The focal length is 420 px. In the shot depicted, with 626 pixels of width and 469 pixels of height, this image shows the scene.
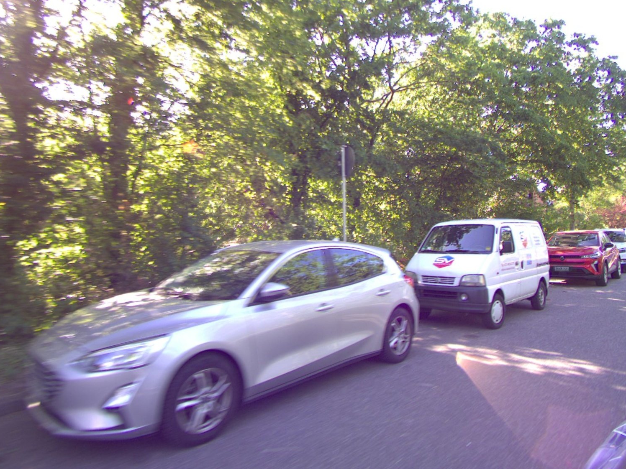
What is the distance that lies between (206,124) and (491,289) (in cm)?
491

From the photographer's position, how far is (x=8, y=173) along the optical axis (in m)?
4.67

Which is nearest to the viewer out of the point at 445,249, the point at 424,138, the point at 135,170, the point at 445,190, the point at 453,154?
the point at 445,249

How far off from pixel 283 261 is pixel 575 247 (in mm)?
11463

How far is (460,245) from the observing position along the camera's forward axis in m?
8.53

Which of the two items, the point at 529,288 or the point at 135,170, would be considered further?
the point at 135,170

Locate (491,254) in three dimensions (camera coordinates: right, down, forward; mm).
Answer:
(2824, 310, 6766)

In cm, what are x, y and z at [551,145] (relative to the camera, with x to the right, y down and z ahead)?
(858, -309, 1533)

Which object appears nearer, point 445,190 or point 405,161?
point 405,161

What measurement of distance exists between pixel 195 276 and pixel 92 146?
100 inches

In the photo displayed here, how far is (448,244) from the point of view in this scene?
7.31 m

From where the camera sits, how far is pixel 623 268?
14055 mm

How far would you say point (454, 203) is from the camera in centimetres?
1319

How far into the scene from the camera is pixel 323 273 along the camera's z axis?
4353mm

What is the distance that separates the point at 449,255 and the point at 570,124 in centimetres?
1649

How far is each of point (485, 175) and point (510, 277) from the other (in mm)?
5563

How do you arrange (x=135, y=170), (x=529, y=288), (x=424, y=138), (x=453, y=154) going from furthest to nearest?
1. (x=453, y=154)
2. (x=424, y=138)
3. (x=135, y=170)
4. (x=529, y=288)

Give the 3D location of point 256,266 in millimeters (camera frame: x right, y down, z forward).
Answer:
(-528, 283, 3847)

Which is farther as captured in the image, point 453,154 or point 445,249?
point 453,154

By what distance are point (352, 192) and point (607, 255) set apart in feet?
24.1

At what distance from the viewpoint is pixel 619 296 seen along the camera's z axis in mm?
9738

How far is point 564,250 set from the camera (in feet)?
40.5

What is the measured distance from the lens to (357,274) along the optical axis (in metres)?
4.98
